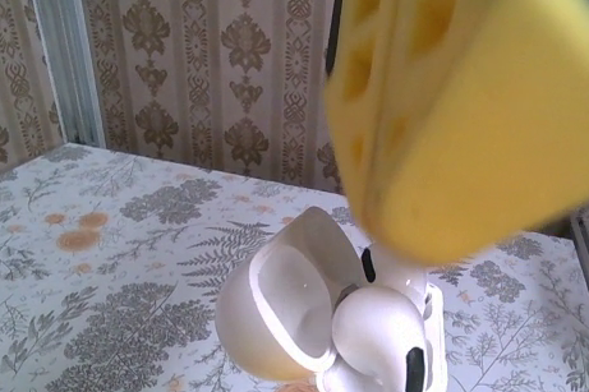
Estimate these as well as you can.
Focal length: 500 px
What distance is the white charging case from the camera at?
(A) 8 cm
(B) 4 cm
(A)

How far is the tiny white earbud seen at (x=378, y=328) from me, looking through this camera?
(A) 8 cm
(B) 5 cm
(A)

